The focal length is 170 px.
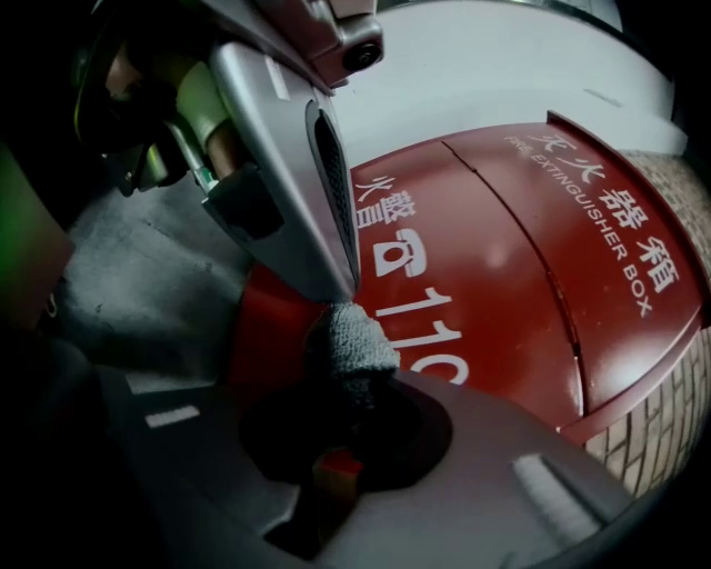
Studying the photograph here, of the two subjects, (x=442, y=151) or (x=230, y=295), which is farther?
(x=230, y=295)

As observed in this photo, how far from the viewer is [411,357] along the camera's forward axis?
9.4 cm

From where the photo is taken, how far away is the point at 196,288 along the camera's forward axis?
18.0cm

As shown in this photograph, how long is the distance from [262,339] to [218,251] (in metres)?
0.171

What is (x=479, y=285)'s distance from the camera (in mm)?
93

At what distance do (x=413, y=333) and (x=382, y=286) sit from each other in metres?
0.042

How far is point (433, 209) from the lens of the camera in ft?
0.441

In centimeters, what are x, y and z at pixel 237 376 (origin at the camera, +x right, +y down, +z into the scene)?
(-13.3, 11.3, 15.7)

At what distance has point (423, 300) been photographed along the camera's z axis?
0.106 meters

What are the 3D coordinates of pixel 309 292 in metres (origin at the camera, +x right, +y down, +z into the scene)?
(-0.019, 0.006, 0.074)

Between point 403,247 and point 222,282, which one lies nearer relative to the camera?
point 403,247

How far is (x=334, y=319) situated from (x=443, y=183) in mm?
161

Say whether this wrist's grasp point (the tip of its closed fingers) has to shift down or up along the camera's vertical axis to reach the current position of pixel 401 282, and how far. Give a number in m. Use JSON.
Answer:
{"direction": "up", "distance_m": 0.050}

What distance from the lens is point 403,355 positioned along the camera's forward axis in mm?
97

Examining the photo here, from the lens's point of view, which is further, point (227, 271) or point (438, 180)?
point (227, 271)

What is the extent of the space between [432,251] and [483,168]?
11.7cm

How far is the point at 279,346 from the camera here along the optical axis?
0.478ft

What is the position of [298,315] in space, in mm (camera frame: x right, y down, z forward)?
(-50, 34, 151)

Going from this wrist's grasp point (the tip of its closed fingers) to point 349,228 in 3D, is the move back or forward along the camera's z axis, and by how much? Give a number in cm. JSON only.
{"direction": "back", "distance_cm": 2.1}

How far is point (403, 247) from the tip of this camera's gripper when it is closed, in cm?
9.6

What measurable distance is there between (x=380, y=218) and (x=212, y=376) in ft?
0.903

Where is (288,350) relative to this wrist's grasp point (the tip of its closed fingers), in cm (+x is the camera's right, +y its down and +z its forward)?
(-5.0, 1.1, 3.2)

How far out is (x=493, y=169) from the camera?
120 millimetres

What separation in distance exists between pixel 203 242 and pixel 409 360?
0.300m

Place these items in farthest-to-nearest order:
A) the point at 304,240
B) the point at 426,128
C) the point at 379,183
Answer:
the point at 426,128 > the point at 379,183 > the point at 304,240

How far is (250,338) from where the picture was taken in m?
0.170

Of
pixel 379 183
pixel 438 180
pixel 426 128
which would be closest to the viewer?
pixel 438 180
